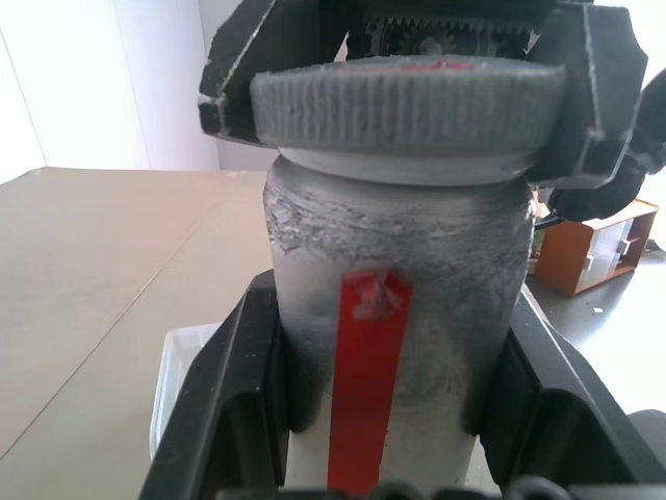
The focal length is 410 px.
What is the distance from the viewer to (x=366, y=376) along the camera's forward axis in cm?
6.1

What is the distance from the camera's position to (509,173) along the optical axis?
5.5 centimetres

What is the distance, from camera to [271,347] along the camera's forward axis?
6.4 centimetres

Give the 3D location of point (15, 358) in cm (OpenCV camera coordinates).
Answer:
(-25.7, 8.7, 32.4)

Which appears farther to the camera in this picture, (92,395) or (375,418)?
(92,395)

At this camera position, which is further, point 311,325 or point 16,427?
point 16,427

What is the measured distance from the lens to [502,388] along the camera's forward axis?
2.62 inches

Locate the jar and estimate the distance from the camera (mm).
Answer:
[394,302], 56 mm

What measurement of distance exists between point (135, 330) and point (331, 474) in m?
0.334

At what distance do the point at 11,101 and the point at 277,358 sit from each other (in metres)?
0.941

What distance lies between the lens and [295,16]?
2.55 inches

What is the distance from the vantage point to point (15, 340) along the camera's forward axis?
343 mm

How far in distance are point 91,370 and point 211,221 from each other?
28.1 cm

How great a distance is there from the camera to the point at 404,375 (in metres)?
0.061

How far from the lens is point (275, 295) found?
2.95 inches

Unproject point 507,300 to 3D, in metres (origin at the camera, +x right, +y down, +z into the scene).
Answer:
(0.026, 0.007, 0.061)

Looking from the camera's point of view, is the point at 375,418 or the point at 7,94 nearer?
the point at 375,418

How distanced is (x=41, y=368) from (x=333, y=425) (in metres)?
0.344
